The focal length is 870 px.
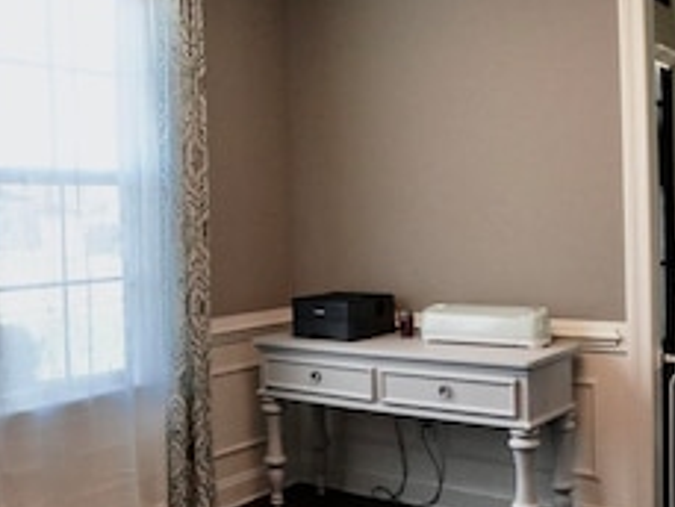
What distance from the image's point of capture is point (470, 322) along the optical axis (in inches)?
132

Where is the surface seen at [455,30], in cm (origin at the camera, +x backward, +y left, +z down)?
(-365, -49, -94)

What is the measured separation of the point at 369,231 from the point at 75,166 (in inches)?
55.5

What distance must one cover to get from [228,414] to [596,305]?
1614 millimetres

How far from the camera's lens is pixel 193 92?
3.45 meters

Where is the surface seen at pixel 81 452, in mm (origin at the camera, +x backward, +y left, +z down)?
(-3136, 935, 718)

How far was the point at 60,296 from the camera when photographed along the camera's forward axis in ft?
9.99

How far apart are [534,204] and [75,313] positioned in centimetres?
182

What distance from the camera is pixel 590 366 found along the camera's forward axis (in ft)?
11.1

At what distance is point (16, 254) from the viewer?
2.89m

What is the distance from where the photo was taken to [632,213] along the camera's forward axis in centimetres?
325

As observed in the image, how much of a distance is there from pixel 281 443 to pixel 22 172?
164 cm

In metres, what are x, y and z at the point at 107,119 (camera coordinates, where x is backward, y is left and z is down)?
(-3.18, 0.86, -0.50)

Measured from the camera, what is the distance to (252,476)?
394cm

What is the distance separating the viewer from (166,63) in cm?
336

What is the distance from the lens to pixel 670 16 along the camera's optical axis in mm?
4294

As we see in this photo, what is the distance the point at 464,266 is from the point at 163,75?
147 cm

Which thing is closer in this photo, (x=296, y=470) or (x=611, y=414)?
(x=611, y=414)

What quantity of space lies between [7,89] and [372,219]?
1715mm

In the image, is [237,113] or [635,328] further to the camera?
[237,113]
